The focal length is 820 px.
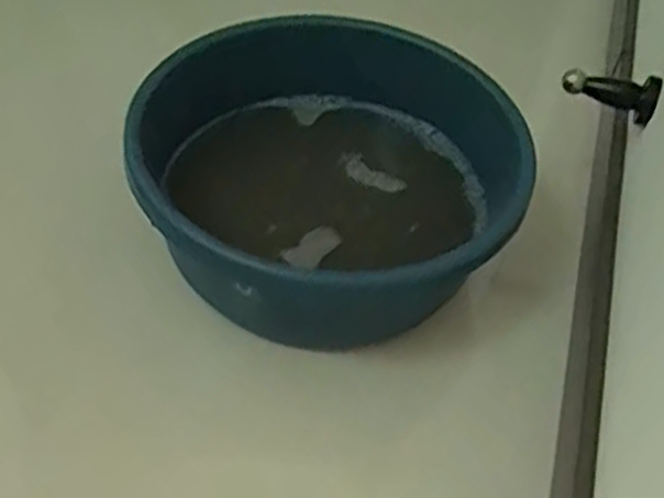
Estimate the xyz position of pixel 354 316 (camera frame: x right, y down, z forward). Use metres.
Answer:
(0.017, 0.050, 0.618)

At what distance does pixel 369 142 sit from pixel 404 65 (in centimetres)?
37.3

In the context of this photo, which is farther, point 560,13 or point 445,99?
point 560,13

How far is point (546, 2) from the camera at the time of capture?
1.491m

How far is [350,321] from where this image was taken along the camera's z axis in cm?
62.9

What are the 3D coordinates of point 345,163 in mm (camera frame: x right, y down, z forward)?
(12, -78, 750)

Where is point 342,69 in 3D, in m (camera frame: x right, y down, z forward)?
(0.014, -0.233, 1.077)

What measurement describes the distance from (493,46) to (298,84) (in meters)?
0.778

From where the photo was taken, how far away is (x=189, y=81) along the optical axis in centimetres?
73.3

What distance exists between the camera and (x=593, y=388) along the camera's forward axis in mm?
577

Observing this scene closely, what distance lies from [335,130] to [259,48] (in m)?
0.102

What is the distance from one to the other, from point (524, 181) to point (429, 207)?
107mm

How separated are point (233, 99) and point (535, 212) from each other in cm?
98.6

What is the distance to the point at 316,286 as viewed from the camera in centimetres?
57.3

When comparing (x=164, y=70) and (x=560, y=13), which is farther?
(x=560, y=13)

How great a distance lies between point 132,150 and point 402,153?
260 millimetres

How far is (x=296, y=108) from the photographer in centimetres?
80.0

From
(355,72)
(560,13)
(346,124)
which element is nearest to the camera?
(346,124)

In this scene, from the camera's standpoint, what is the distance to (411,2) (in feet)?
4.797

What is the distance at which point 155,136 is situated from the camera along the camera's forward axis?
739 mm

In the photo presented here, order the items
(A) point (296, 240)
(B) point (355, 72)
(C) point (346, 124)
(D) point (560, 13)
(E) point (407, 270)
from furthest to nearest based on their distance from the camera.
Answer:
(D) point (560, 13), (B) point (355, 72), (C) point (346, 124), (A) point (296, 240), (E) point (407, 270)

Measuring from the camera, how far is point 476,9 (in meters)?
1.478
